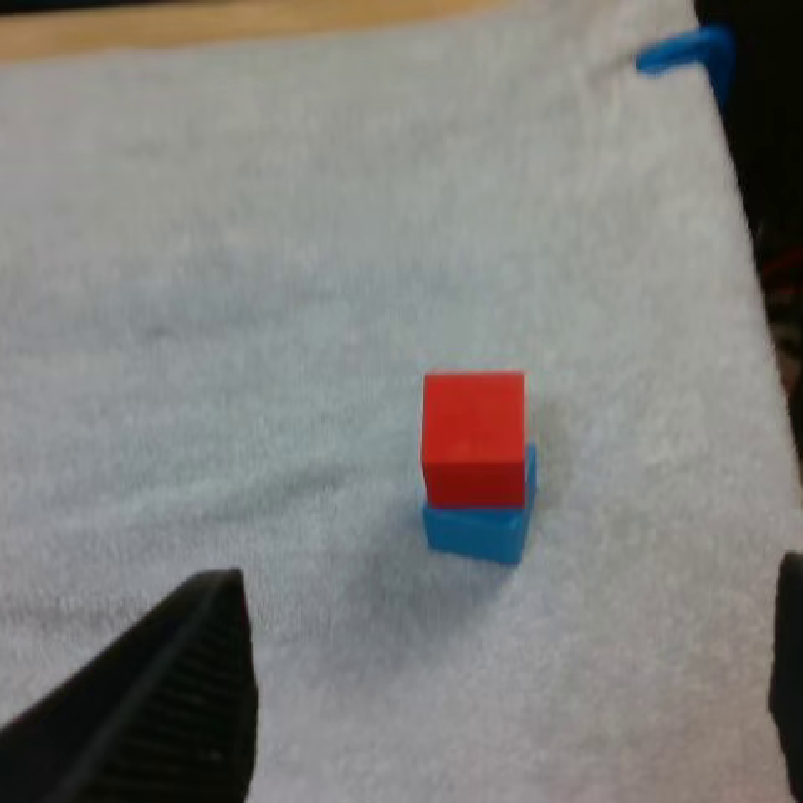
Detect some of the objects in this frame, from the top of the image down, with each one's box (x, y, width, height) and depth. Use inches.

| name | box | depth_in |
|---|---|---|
| red cube | [422, 373, 103, 136] | 15.2 |
| blue cube | [422, 445, 115, 120] | 16.4 |

